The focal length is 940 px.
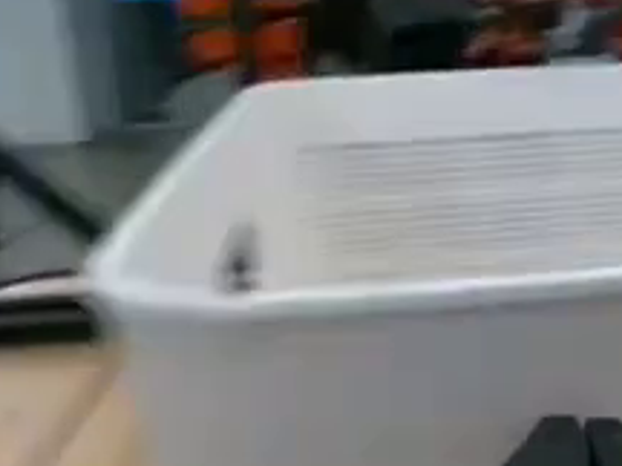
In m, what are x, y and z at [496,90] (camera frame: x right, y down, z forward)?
(0.077, -0.059, 0.383)

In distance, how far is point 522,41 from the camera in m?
2.18

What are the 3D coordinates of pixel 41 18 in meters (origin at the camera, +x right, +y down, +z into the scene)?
(-1.347, -1.096, 5.214)

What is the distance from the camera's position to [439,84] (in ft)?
1.26

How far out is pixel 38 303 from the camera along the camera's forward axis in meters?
0.81

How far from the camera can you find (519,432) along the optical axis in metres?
0.13

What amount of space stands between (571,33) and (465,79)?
1881 millimetres

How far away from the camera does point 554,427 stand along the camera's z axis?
96 mm

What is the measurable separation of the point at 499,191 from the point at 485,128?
0.03 meters

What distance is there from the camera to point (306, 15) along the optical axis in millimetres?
600

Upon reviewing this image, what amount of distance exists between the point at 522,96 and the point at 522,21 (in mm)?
1879

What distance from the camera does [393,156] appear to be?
1.280ft

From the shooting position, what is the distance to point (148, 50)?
520.1 cm

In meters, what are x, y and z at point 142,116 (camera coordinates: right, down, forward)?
(-0.867, -0.616, 5.291)

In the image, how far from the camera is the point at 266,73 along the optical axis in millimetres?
2563
